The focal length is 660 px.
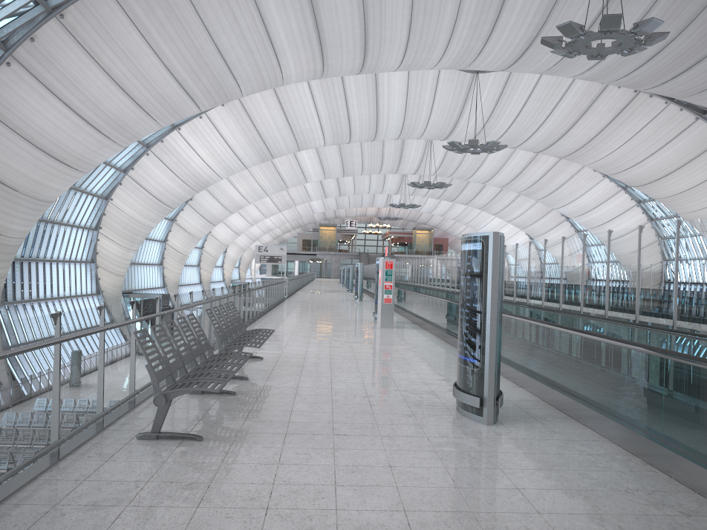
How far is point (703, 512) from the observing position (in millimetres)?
4141

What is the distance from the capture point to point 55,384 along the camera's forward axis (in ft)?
16.1

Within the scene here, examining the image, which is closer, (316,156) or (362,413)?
(362,413)

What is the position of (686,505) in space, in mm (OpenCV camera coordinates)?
(2170, 1565, 4270)

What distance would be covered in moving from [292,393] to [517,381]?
3104mm

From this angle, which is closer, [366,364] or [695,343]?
[695,343]

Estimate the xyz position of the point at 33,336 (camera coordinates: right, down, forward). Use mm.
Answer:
(-2203, 493, 4549)

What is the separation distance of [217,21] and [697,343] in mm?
23146

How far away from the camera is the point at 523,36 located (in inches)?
1141

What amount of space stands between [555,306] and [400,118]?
117ft

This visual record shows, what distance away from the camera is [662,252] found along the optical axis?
8.29m

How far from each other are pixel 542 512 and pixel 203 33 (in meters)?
25.3

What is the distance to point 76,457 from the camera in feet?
16.0

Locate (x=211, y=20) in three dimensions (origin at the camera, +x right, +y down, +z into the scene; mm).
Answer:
(-5497, -9462, 25519)

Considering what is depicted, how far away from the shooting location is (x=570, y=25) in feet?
67.4

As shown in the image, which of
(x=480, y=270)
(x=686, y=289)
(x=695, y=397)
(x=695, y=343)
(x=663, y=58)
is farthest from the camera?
(x=663, y=58)

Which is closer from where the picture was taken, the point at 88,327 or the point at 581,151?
the point at 88,327

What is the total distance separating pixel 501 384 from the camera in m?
8.79

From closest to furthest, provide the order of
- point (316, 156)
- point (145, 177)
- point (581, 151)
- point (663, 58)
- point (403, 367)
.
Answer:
point (403, 367)
point (663, 58)
point (145, 177)
point (581, 151)
point (316, 156)

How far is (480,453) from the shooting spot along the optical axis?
17.5 ft

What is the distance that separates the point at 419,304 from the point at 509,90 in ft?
92.8

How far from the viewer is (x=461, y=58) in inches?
1248

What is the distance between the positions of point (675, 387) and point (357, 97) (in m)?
40.1
